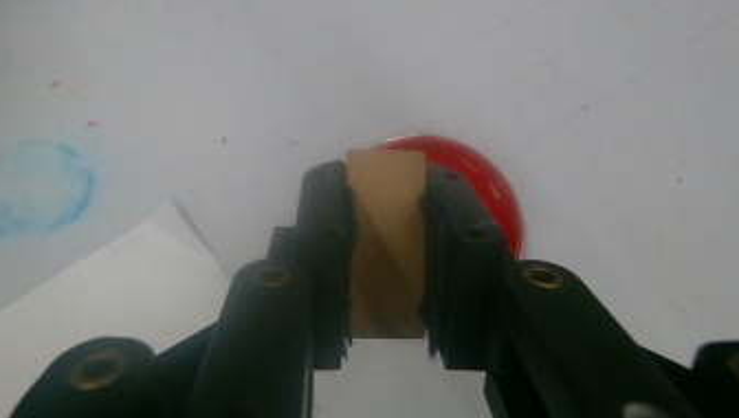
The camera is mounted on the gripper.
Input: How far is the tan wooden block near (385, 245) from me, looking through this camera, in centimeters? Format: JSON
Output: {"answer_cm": 9.4}
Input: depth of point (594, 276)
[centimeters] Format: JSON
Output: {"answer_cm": 21.1}
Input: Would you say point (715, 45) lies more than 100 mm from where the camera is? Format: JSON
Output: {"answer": true}
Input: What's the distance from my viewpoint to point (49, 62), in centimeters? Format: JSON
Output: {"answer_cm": 21.7}
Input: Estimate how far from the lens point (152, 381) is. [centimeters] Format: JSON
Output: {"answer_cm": 6.0}
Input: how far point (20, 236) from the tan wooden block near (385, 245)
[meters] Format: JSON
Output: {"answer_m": 0.176}
